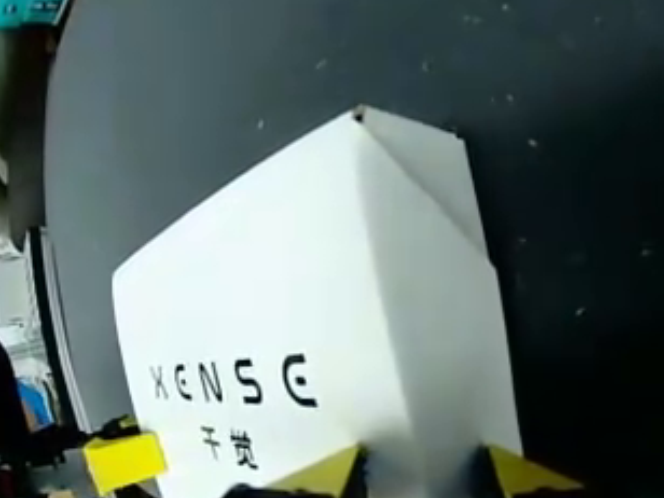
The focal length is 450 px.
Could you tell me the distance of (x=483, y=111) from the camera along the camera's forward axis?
11.8cm

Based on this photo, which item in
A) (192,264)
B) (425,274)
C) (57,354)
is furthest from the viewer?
(57,354)

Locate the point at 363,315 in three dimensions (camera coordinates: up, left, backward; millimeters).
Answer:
(-15, -7, -100)

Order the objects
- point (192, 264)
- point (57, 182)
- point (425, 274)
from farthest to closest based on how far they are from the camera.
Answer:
point (57, 182)
point (192, 264)
point (425, 274)

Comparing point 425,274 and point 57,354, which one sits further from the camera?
point 57,354

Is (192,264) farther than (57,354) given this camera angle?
No

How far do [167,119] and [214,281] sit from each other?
16.5 centimetres

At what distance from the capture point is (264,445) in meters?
0.139

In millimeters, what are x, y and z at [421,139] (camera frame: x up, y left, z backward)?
(28, -22, -112)

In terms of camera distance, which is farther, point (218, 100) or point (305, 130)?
point (218, 100)

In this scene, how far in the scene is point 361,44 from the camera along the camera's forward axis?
14.9 centimetres

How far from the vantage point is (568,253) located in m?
0.104

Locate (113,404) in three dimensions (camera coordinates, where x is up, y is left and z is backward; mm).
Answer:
(-165, 252, -445)

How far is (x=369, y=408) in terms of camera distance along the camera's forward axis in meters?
0.102

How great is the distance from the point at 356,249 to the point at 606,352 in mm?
69

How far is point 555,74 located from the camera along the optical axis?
4.00 inches

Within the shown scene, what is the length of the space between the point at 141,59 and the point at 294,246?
27.9 cm

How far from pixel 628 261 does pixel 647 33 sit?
0.059 metres

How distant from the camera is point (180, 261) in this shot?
0.166 m

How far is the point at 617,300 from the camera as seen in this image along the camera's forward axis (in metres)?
0.095

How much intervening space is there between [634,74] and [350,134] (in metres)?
0.072

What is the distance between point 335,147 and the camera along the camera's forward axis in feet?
0.340

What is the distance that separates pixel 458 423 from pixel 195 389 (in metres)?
0.112
